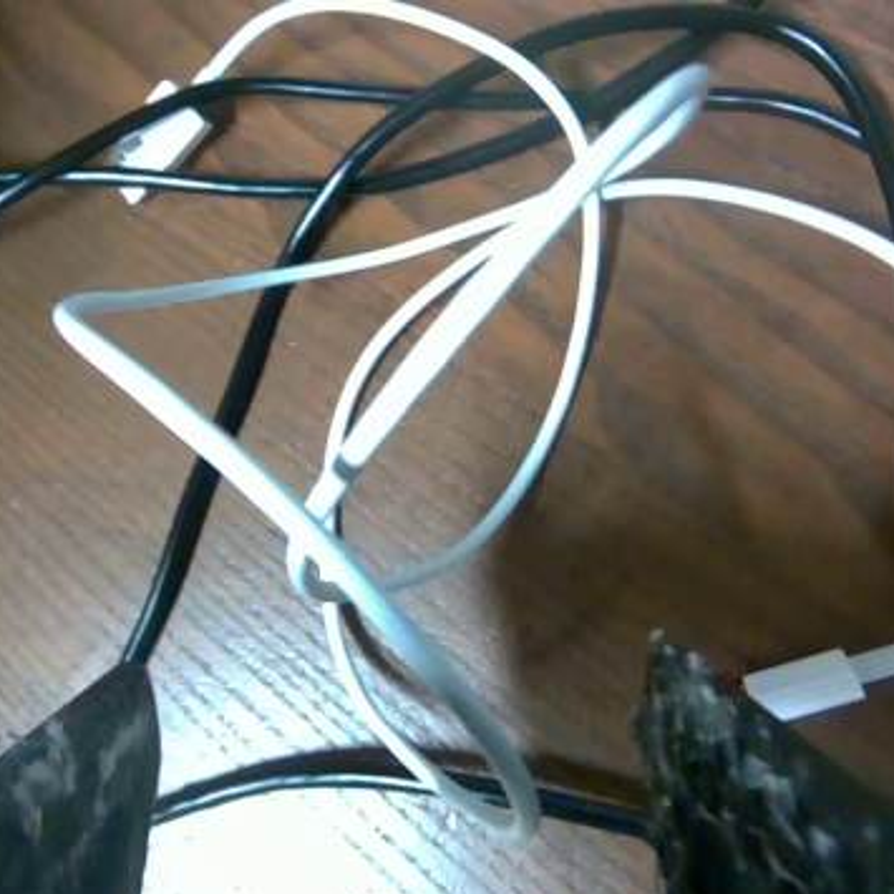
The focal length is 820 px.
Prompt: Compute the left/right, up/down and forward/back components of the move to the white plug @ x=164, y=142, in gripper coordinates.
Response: 2.0 inches left, 2.3 inches up and 5.1 inches forward

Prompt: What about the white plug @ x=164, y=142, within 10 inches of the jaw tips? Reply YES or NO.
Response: YES

